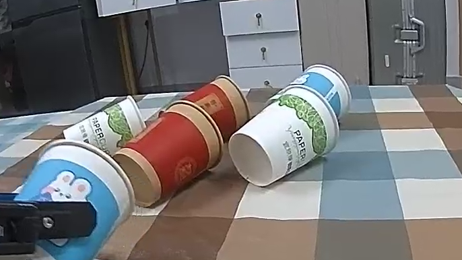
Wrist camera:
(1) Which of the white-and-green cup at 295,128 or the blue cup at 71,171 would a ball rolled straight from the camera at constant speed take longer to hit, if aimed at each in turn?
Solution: the white-and-green cup
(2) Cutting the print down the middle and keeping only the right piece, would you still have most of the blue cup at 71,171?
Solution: no
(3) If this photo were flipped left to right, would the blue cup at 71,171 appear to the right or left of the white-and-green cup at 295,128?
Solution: right
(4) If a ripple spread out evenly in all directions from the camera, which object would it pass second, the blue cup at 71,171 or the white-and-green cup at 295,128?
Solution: the white-and-green cup
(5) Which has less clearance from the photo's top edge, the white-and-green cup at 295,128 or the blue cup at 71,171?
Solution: the white-and-green cup
